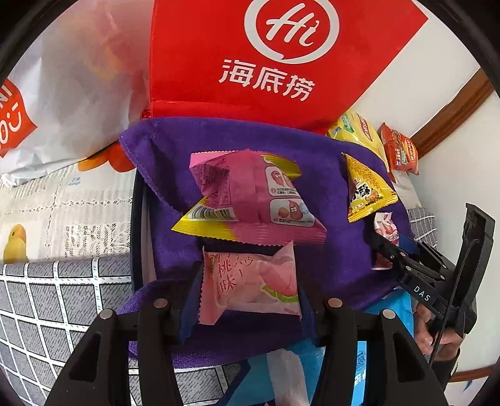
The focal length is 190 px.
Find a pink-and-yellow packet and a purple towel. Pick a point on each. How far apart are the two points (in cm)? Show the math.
Pink-and-yellow packet: at (250, 194), depth: about 11.3 cm
Purple towel: at (327, 250), depth: about 18.9 cm
Difference across the image: about 9.7 cm
Depth difference = 18.9 - 11.3 = 7.6 cm
Total distance = sqrt(difference across the image^2 + depth difference^2) = sqrt(9.7^2 + 7.6^2) = 12.3 cm
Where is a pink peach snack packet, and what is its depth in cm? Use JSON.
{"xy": [250, 284], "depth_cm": 9.6}
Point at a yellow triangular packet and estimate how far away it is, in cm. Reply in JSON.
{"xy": [365, 190], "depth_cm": 19.8}
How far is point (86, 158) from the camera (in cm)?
15.1
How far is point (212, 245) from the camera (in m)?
0.146
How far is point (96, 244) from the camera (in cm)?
12.5
